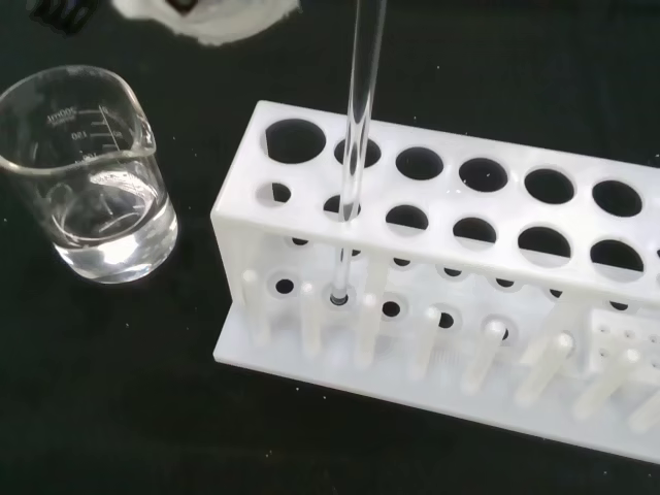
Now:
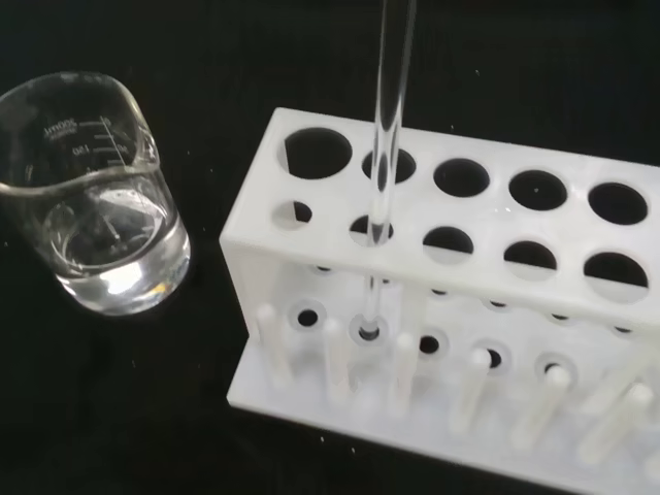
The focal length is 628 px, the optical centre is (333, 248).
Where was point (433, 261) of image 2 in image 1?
[394, 233]
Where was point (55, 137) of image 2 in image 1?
[56, 124]
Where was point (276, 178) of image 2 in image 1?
[259, 162]
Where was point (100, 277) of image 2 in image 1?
[96, 249]
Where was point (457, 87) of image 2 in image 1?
[419, 79]
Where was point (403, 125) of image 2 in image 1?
[372, 117]
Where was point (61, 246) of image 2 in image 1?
[60, 221]
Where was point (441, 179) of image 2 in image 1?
[404, 165]
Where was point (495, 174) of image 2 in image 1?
[448, 161]
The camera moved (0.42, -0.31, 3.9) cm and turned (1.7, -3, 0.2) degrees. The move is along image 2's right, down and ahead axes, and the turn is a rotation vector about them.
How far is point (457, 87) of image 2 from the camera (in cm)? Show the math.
Same point in image 1: (419, 79)
Lens distortion: small
Without the rotation = (419, 79) rotated by (-1.7, 3, -0.2) degrees = (451, 97)
Shift in y = 97 - 87 = 10 px
Pixels from centre = 97 - 248 = -151 px
Depth = (focal length * move down - pixels from centre * move ahead) / shift = (628 * (-0.31) - (-151) * 3.9) / 10 = (-194.68 - (-588.9)) / 10 = 394.22 / 10 = 39.4 cm
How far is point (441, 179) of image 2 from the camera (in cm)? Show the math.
Same point in image 1: (404, 165)
Lens distortion: small
Without the rotation = (404, 165) rotated by (-1.7, 3, -0.2) degrees = (437, 183)
Shift in x = 437 - 441 = -4 px, too small to triangulate
Estimated depth: about 24.8 cm
